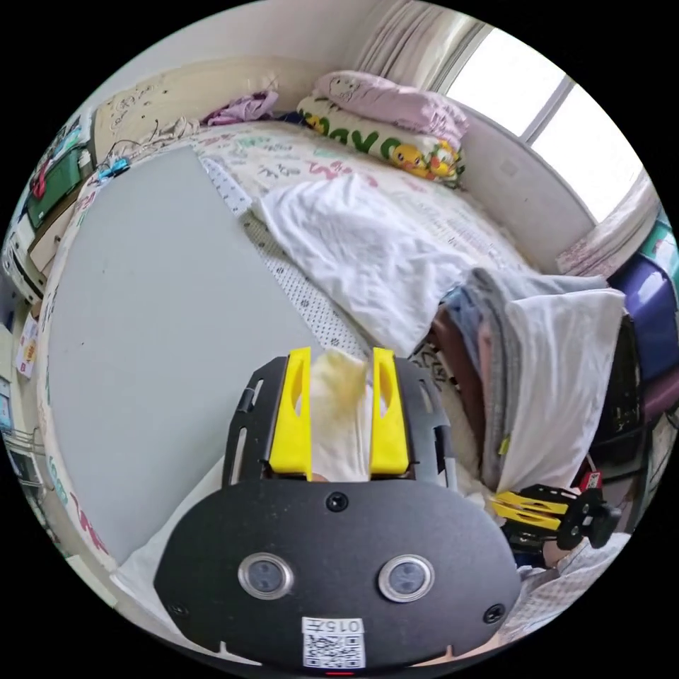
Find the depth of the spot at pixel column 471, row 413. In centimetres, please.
Approximately 24.9 cm.
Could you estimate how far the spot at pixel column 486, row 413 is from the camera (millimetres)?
Roughly 224 mm from the viewpoint.
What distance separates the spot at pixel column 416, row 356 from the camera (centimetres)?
It's 25.8 cm away.
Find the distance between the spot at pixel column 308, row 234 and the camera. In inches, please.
Close to 10.3 in.
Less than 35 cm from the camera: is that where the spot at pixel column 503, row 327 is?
Yes.
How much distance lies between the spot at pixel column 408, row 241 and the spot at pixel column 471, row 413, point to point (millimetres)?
Estimated: 283 mm.
